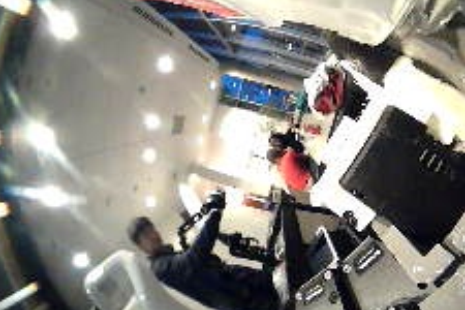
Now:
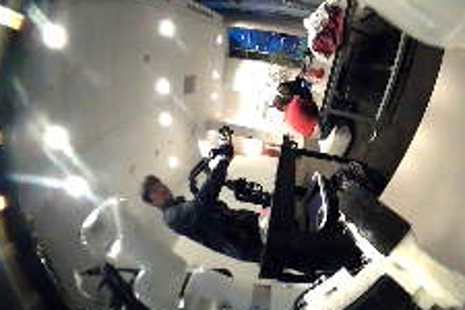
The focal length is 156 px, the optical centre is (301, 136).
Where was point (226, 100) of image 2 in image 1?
[211, 145]
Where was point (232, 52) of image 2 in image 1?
[222, 99]
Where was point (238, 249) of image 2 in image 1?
[237, 306]
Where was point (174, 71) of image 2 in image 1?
[166, 108]
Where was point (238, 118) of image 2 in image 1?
[221, 166]
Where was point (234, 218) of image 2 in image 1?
[232, 274]
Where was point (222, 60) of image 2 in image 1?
[212, 106]
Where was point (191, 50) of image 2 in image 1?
[185, 90]
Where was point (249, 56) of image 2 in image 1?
[238, 105]
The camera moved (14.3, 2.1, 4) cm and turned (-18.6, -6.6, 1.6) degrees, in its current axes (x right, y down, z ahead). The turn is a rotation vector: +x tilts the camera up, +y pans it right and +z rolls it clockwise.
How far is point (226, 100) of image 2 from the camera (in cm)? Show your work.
Same point in image 1: (211, 145)
Lens distortion: too large to triangulate
Estimated depth ≈ 617.9 cm
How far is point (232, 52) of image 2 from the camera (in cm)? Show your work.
Same point in image 1: (222, 99)
Lens distortion: too large to triangulate
Estimated depth ≈ 574.9 cm
